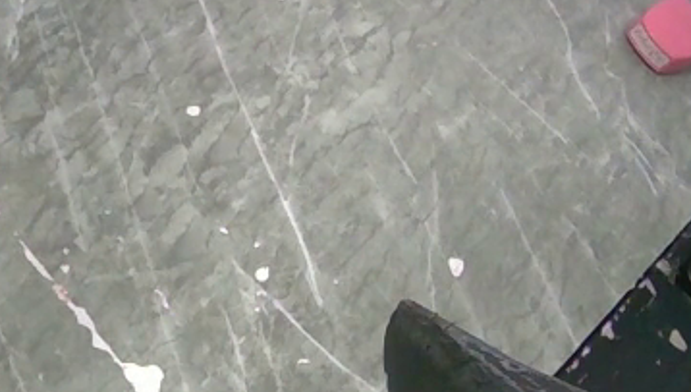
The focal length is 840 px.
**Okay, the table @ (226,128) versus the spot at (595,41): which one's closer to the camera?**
The table @ (226,128).

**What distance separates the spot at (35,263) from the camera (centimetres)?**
Approximately 36.9 cm.

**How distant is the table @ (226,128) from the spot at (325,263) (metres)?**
Approximately 0.087 m.

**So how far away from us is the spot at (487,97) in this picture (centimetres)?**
Approximately 51.4 cm.

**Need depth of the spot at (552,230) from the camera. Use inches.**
Approximately 19.3 in.

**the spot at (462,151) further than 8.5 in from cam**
Yes.

